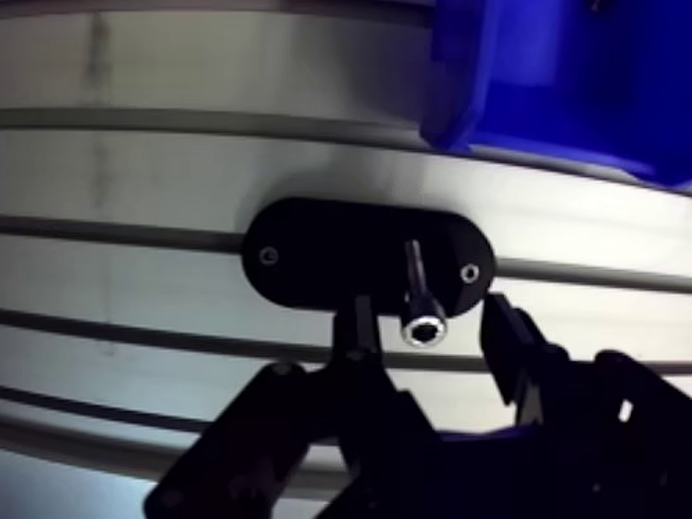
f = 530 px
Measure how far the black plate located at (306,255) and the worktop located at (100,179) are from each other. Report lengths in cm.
9.5 cm.
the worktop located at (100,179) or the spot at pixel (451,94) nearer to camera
The spot at pixel (451,94).
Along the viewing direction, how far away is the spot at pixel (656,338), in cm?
24.4 cm.
